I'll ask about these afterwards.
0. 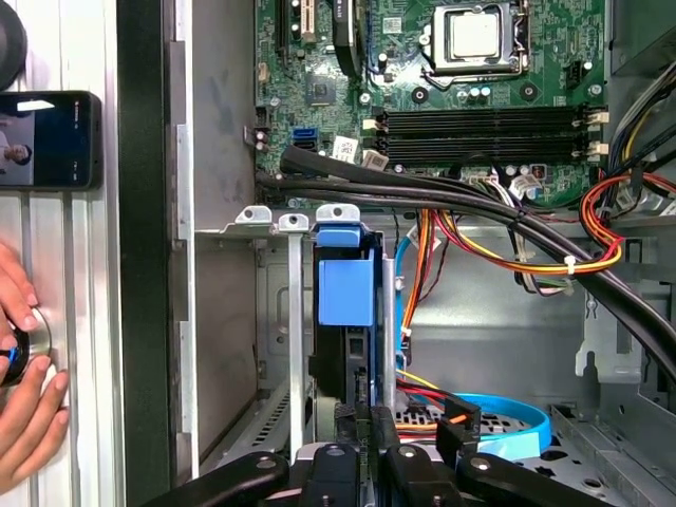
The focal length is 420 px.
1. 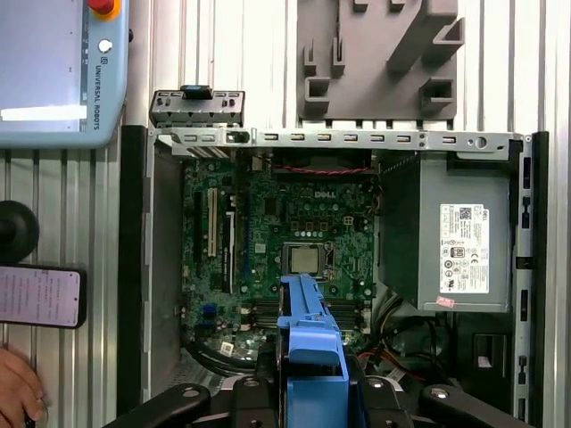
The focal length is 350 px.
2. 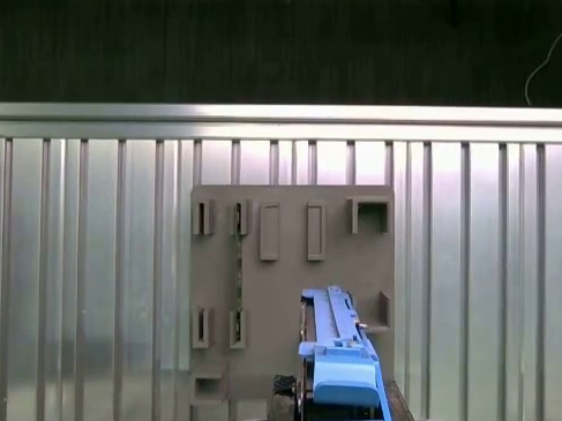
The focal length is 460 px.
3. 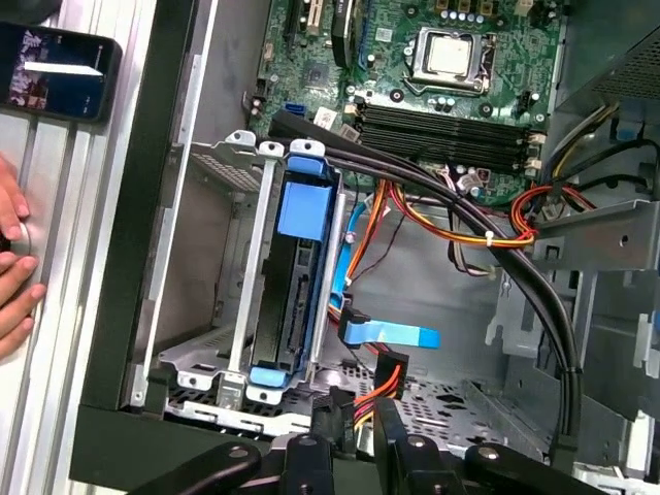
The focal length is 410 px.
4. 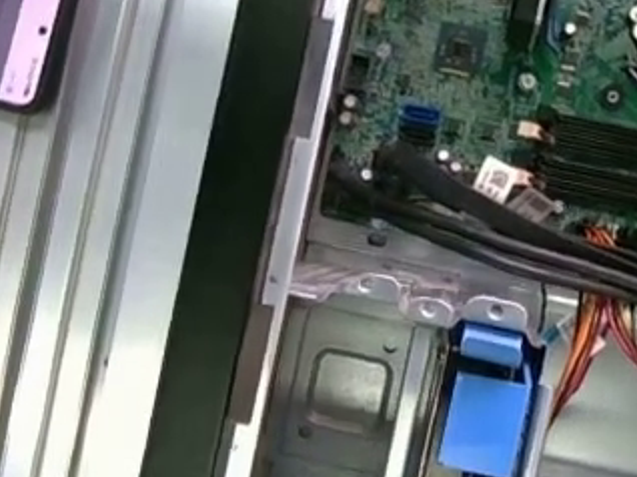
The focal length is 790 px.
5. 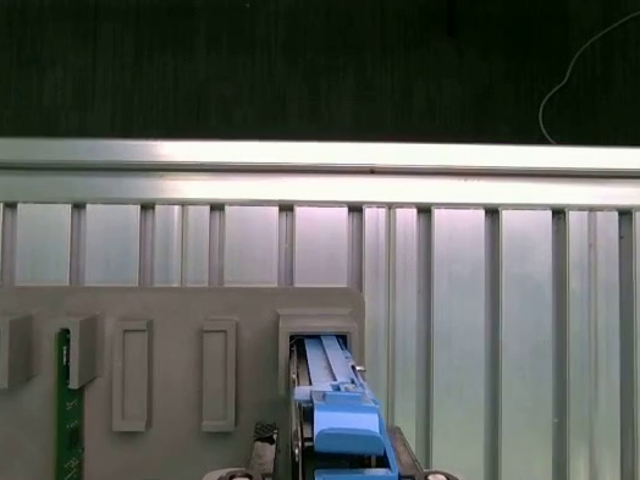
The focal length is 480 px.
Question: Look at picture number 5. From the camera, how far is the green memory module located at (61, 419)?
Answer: The depth is 23.9 cm.

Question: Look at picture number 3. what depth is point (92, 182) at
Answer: That's 37.8 cm.

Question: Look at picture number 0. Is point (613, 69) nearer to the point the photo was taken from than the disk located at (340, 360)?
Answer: no

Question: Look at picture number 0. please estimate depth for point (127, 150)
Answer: Around 15.7 cm.

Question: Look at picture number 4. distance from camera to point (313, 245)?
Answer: Somewhere near 37.2 cm.

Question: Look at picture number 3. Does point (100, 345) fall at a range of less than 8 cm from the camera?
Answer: no

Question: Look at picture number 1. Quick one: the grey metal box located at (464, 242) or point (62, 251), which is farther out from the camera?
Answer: Point (62, 251) is further.

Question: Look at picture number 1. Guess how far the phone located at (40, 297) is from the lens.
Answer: The camera is 46.2 cm from the phone located at (40, 297).

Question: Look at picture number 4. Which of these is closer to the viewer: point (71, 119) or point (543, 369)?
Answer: It looks like point (543, 369) is nearer.

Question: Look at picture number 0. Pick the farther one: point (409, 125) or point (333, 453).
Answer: Point (409, 125) is further away.

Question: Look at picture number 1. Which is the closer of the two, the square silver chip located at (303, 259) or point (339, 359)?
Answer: The closer one is point (339, 359).

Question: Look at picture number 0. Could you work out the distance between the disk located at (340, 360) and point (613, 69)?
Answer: About 28.7 cm, straight-line.

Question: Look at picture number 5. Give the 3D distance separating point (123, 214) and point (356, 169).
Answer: Around 13.4 cm, point to point.

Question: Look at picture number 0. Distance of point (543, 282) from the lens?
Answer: Roughly 26.9 cm from the viewpoint.

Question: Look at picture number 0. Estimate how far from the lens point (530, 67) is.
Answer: Roughly 29.0 cm.

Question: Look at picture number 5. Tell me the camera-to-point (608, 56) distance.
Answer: It's 113.9 cm away.

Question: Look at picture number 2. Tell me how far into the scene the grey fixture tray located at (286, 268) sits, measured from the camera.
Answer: Its depth is about 45.8 cm.

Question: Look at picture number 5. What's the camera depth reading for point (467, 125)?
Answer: 111.8 cm from the camera.

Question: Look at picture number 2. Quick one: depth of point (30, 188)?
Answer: The camera is 48.4 cm from point (30, 188).

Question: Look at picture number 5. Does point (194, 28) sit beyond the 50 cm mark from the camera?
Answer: yes

